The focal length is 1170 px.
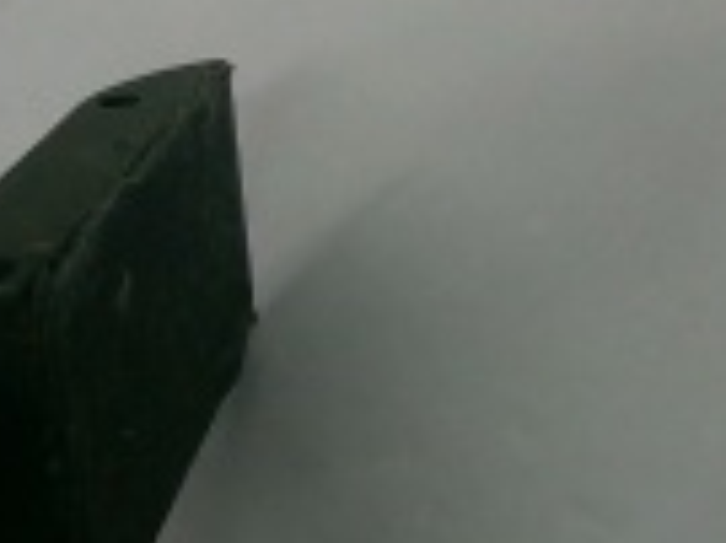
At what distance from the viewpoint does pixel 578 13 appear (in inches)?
4.64

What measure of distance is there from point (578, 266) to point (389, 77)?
28 millimetres

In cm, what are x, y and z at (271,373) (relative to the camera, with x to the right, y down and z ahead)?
(-0.8, 0.9, 11.2)

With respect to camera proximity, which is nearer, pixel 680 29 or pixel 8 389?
pixel 8 389

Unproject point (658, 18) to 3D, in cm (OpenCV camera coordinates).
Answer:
(3.0, -2.6, 11.6)

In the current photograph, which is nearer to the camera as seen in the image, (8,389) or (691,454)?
(8,389)

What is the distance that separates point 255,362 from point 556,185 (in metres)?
0.033

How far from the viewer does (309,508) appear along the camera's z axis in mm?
108

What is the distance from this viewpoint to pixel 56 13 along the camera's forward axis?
127 millimetres

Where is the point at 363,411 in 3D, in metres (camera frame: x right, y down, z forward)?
(0.000, 0.013, 0.110)

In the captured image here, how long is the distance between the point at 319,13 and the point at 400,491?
50 mm

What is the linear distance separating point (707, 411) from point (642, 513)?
11 millimetres

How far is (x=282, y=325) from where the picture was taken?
114mm

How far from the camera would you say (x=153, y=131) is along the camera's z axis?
0.278ft

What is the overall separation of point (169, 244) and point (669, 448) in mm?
48

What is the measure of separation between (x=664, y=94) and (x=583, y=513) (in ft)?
0.137

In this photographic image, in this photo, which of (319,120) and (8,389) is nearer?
(8,389)

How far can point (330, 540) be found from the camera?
0.107m

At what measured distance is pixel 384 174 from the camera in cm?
11.6

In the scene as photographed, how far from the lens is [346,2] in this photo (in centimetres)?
12.3

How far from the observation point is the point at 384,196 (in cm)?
11.6
